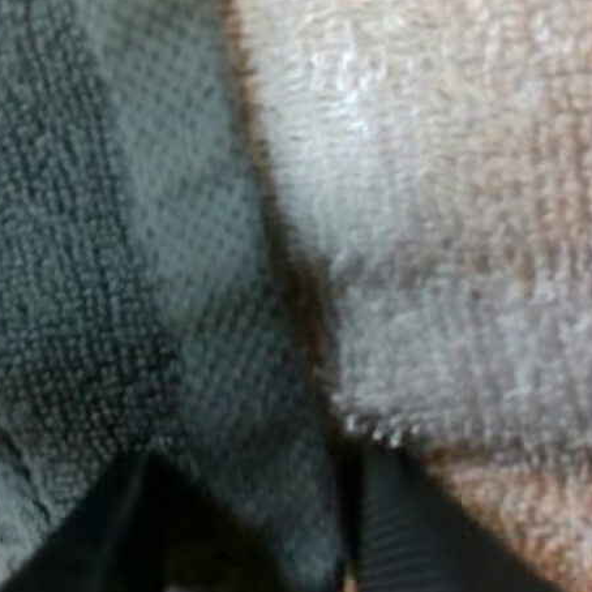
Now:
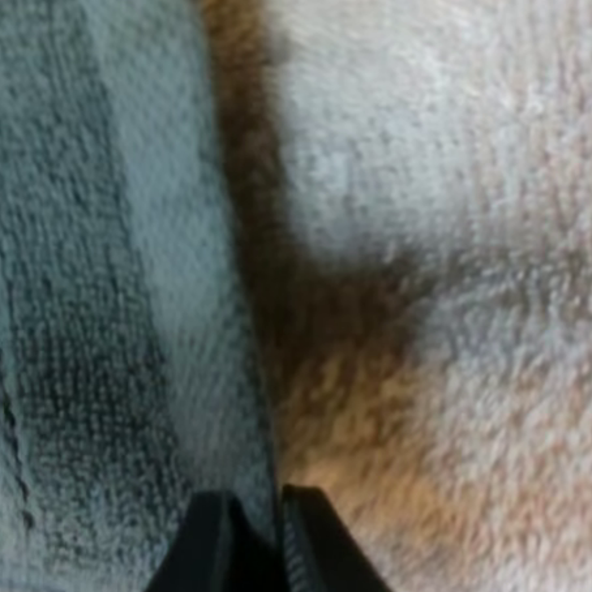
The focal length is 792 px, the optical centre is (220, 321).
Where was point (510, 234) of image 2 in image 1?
[526, 423]
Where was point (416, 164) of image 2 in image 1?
[422, 352]
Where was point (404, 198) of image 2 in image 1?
[412, 384]
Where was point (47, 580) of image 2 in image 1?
out of view
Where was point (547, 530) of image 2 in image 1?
out of view
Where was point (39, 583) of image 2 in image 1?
out of view
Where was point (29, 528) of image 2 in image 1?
out of view
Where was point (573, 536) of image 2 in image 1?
out of view
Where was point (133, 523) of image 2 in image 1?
out of view
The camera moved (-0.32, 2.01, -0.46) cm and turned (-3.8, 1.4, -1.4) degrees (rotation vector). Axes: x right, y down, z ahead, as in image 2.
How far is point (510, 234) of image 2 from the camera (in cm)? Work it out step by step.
Same point in image 1: (526, 423)
Lens distortion: small
Without the rotation = (526, 423) rotated by (3.8, -1.4, 1.4) degrees = (500, 376)
Shift in y = 376 - 234 = 142 px
Pixels from centre = 376 - 321 = 55 px
Depth = (focal length × move down - pixels from centre × move ahead) / shift = (792 × 2.01 - 55 × (-0.46)) / 142 = (1591.92 - (-25.3)) / 142 = 1617.22 / 142 = 11.4 cm
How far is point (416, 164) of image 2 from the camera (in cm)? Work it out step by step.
Same point in image 1: (422, 352)
Lens distortion: small
Without the rotation = (422, 352) rotated by (3.8, -1.4, 1.4) degrees = (401, 304)
Shift in y = 304 - 164 = 140 px
Pixels from centre = 304 - 321 = -17 px
Depth = (focal length × move down - pixels from centre × move ahead) / shift = (792 × 2.01 - (-17) × (-0.46)) / 140 = (1591.92 - 7.82) / 140 = 1584.1 / 140 = 11.3 cm
